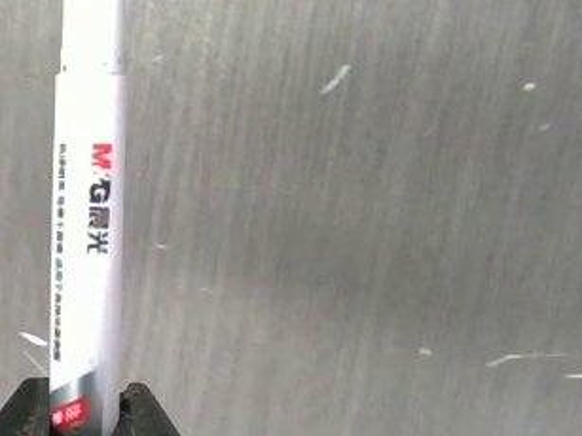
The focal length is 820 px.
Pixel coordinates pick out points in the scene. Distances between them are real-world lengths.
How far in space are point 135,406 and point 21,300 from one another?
0.15 meters

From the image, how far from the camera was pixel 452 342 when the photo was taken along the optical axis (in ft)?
0.84

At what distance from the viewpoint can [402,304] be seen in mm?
255

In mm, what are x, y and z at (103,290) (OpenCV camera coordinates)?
(-26, 10, 111)

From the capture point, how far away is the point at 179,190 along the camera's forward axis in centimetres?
25.2

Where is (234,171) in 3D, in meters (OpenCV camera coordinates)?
(-0.018, -0.014, 0.250)

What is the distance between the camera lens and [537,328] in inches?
10.05

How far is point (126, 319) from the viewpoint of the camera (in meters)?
0.26

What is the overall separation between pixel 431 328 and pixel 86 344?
0.16 metres

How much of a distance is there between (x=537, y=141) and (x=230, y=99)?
84 mm

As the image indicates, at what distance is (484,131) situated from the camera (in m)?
0.25

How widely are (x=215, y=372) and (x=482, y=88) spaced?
0.370 feet

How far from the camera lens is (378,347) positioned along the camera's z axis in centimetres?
25.7

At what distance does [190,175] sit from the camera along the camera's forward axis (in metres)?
0.25

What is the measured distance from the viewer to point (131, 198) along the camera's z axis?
0.25 meters

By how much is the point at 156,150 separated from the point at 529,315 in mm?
118

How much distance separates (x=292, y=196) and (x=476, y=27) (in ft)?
0.22

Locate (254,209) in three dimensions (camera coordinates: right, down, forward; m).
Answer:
(-0.012, -0.002, 0.252)
